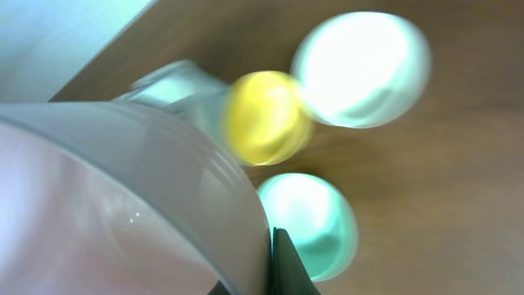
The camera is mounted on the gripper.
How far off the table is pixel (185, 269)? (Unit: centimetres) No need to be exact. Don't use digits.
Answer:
Twenty-four centimetres
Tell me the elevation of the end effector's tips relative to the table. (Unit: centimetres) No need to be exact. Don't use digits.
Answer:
Twenty-five centimetres
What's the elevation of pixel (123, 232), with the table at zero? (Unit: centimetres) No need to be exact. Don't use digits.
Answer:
Twenty-six centimetres
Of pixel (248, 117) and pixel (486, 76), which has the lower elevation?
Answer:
Pixel (486, 76)
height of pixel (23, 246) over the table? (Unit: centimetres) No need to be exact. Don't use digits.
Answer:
Twenty-nine centimetres
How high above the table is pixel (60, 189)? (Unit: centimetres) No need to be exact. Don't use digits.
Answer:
Twenty-eight centimetres
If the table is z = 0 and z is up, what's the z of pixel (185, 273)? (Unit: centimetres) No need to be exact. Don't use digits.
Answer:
Twenty-four centimetres
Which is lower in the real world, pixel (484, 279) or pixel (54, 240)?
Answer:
Pixel (484, 279)
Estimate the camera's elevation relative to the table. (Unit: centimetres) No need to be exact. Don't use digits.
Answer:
Thirty-three centimetres
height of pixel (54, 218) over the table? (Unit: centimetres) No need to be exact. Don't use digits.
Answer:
Twenty-eight centimetres
